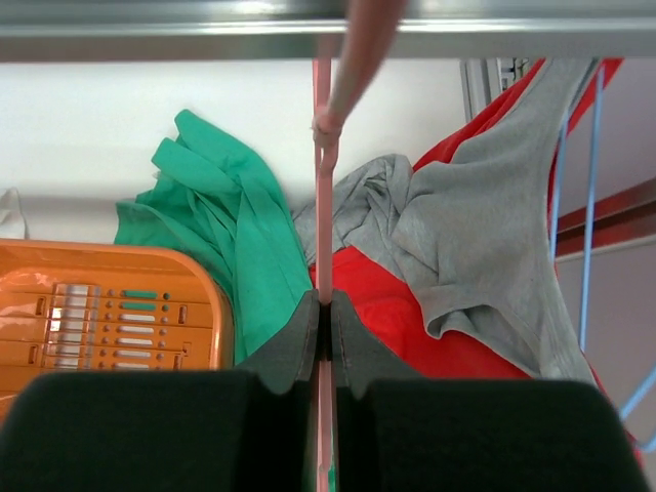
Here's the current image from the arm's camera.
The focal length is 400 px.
Which is nearer to the camera, would you say: pixel (x=135, y=21) or pixel (x=40, y=162)? Tell me briefly. Answer: Closer: pixel (x=135, y=21)
Give me the range from the camera to pixel (x=416, y=320). Tell me briefly. Answer: I'd estimate 505 mm.
please estimate depth for pixel (x=487, y=89)
Tell me briefly. Answer: It's 580 mm away.
Distance between pixel (x=32, y=183) and pixel (x=416, y=320) please
Tell me briefly. Answer: roughly 583 mm
Range to pixel (x=611, y=263)? Tell me briefly. Answer: Pixel (x=611, y=263) sits about 437 mm away.
How far from the camera would you say pixel (x=32, y=183) is? Tell me briefly. Answer: Depth: 582 mm.
